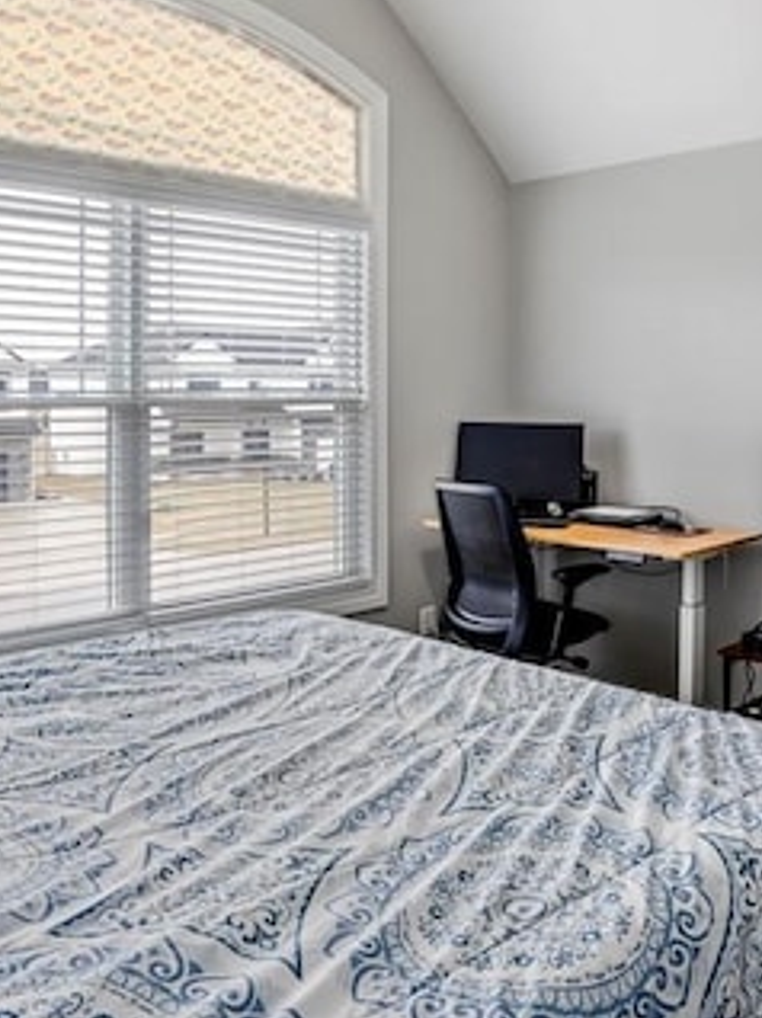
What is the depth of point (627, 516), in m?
3.584
